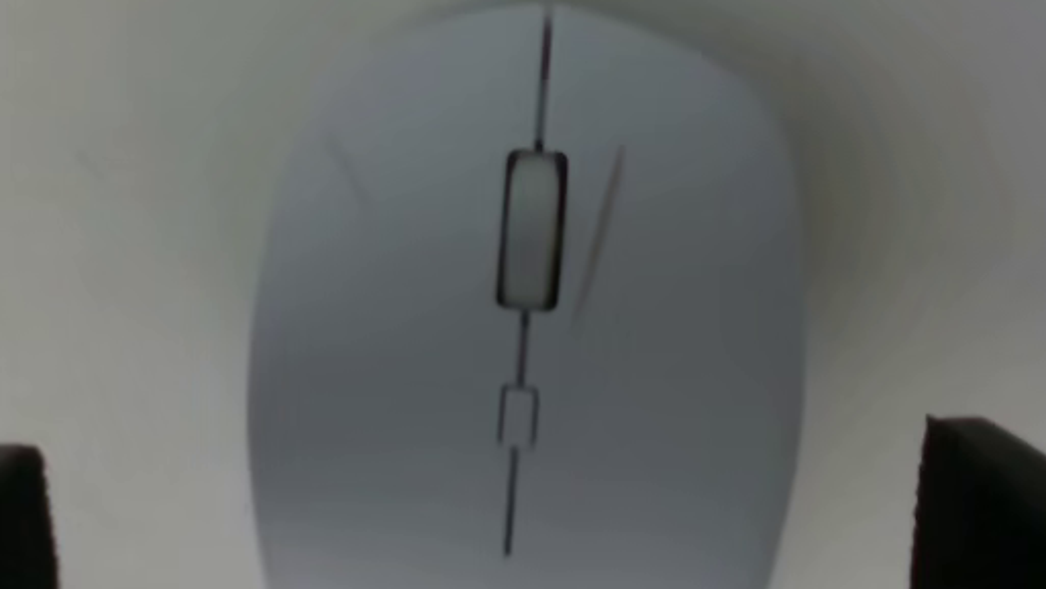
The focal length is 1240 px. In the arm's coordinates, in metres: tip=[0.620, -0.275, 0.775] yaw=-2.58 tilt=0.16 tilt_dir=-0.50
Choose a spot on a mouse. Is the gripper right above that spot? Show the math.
Mouse: at (525, 341)
Where the gripper would land: (474, 435)
Gap right in the picture ≈ 0.005 m
Gap up in the picture ≈ 0.010 m
Picture right, in the arm's axes = (cos(yaw), sin(yaw)) = (cos(-2.58), sin(-2.58)) = (-0.846, -0.533)
Picture up, in the arm's axes = (-sin(yaw), cos(yaw)) = (0.533, -0.846)
Move = gap right × picture right + gap up × picture up = 0.005 × (-0.846, -0.533) + 0.010 × (0.533, -0.846) = (0.001, -0.011) m
Target = tip + move = (0.620, -0.275) + (0.001, -0.011) = (0.621, -0.286) m
Distance to move = √(0.001² + (-0.011)²) = 0.011 m
Lined up (within 0.02 m)? 0.011 < 0.02, so yes
